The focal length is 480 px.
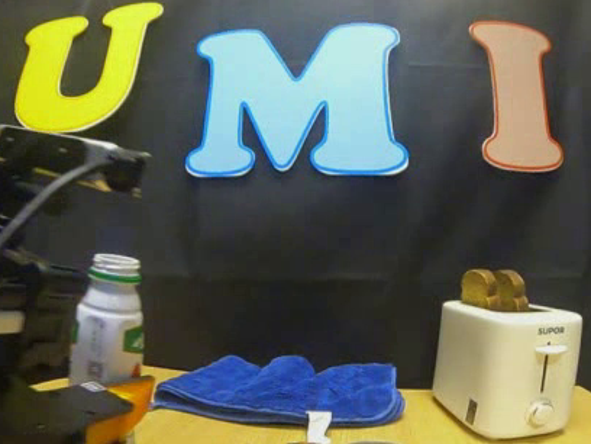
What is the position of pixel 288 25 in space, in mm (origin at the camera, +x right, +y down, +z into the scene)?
(-6, -415, 788)

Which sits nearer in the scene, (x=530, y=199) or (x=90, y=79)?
(x=530, y=199)

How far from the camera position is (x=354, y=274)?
2.323ft

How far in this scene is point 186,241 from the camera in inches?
28.93

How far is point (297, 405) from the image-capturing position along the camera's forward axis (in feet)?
1.665

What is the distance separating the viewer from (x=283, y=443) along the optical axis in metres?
0.439

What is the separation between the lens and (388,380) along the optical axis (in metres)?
0.587

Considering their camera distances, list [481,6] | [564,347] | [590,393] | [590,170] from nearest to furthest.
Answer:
1. [564,347]
2. [590,393]
3. [590,170]
4. [481,6]

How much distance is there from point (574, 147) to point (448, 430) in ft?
1.885

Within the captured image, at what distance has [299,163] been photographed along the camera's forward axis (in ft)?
2.418

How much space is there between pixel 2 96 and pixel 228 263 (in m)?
0.618

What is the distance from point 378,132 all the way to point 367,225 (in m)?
0.174

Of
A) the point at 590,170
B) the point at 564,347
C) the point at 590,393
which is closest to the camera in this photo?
the point at 564,347

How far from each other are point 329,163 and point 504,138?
306 millimetres

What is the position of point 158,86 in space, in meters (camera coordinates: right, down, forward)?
(-0.243, -0.283, 0.779)

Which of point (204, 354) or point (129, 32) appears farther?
point (129, 32)

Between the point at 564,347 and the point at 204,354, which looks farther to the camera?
the point at 204,354

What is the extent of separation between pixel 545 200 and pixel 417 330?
0.327m

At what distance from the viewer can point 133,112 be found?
0.772 meters

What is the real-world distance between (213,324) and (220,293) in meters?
0.058

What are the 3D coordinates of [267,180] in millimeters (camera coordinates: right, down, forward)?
(-45, -75, 736)

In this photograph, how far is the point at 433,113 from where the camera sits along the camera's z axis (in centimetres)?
73.3

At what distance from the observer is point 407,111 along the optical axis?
2.418ft
